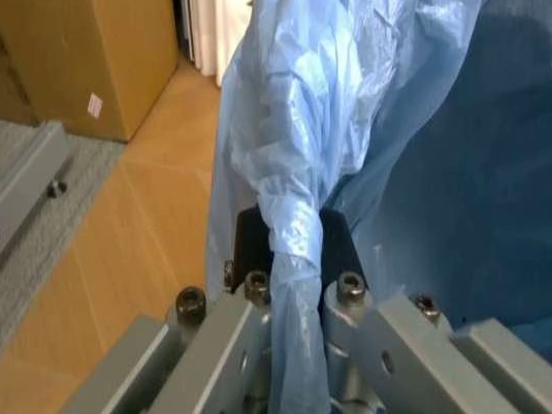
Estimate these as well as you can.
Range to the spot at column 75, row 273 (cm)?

60.7 centimetres

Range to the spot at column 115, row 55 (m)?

0.725 metres

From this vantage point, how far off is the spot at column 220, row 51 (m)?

0.917 metres

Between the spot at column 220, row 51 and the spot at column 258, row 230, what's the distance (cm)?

88.2 centimetres

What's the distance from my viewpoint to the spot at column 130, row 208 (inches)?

27.9 inches

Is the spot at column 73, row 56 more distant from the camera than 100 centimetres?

no

